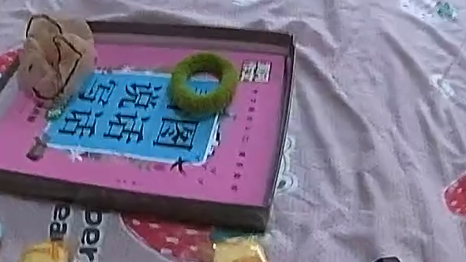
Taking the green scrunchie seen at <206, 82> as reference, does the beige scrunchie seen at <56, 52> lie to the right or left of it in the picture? left
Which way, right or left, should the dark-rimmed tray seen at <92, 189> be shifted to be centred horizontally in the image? right
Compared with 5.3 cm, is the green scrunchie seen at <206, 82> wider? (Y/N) Y
